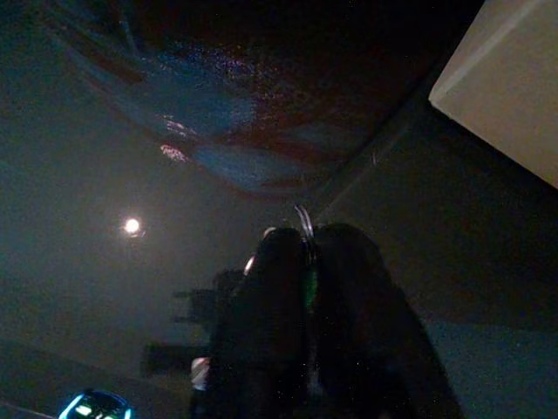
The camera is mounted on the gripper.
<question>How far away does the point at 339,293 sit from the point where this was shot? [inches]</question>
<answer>Around 2.7 inches</answer>
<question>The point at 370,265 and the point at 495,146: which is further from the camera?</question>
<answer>The point at 495,146</answer>
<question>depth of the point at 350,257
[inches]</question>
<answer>Around 2.9 inches</answer>
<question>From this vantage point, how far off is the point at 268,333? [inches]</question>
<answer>Around 2.3 inches</answer>
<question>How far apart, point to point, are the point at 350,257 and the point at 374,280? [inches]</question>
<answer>Around 0.3 inches</answer>
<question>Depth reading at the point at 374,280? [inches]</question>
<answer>Around 2.7 inches</answer>
